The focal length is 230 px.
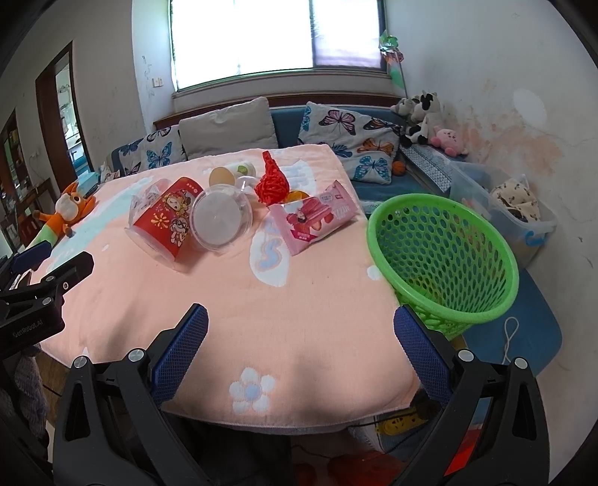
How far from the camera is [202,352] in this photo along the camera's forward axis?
197 mm

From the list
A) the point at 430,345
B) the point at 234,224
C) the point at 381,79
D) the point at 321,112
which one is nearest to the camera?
the point at 430,345

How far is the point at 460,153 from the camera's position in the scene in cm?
94.0

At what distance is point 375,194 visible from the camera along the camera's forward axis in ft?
3.39

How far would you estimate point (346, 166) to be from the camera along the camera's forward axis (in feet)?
3.83

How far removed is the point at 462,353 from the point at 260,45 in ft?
7.81

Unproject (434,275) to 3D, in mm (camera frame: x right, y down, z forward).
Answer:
(305, 79, 460)

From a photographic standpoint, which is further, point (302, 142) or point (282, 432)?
point (302, 142)

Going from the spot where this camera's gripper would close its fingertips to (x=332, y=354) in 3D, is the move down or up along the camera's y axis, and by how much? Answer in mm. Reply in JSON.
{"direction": "down", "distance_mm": 70}

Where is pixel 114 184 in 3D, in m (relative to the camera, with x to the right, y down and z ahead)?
(-0.705, -0.213, 0.642)

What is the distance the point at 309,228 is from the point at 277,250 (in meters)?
0.05

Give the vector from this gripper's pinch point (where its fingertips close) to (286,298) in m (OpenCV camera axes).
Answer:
(-0.017, 0.027, 0.121)

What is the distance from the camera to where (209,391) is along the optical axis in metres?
0.17

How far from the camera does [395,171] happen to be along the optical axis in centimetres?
119.4

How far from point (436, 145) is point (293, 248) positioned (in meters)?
1.16

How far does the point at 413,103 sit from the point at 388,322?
1.47 meters

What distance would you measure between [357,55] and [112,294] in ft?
7.78

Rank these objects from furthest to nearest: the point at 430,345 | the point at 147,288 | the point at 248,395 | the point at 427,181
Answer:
the point at 427,181, the point at 147,288, the point at 248,395, the point at 430,345

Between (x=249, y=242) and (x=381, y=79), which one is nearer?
(x=249, y=242)

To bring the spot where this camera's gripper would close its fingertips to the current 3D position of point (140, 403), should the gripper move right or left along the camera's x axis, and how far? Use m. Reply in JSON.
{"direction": "left", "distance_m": 0.046}

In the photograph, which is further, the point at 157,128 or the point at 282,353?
the point at 157,128

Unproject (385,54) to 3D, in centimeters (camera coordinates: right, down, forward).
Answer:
(55.7, -123.6, 107.4)

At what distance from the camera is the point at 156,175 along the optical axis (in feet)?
2.06

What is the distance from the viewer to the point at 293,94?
1.45m

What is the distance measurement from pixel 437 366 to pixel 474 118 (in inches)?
50.73

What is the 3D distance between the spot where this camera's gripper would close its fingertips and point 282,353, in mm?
100

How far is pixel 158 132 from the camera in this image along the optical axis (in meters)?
1.20
